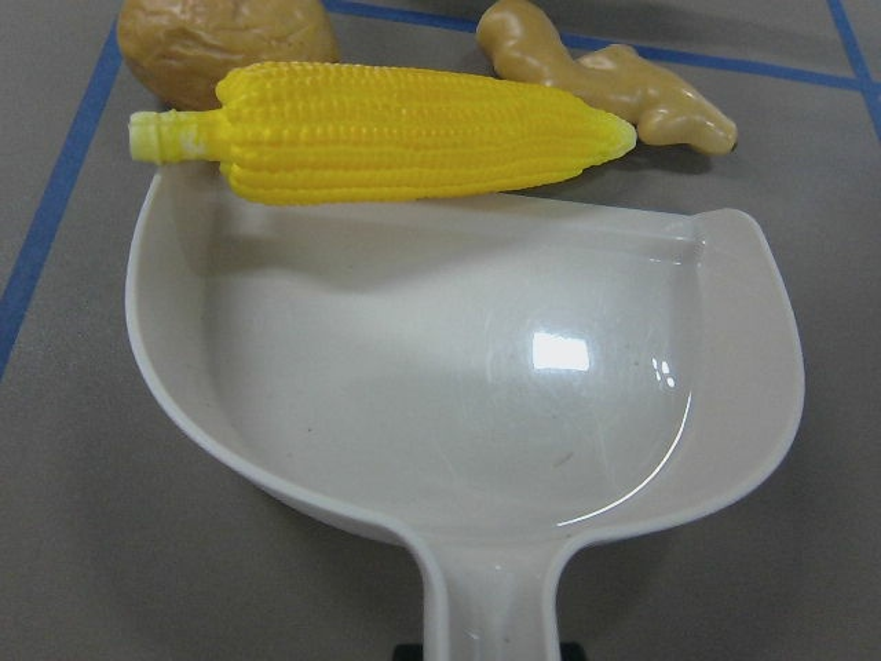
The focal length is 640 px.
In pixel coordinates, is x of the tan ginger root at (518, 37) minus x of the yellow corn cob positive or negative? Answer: Positive
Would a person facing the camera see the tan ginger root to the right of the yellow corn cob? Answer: No
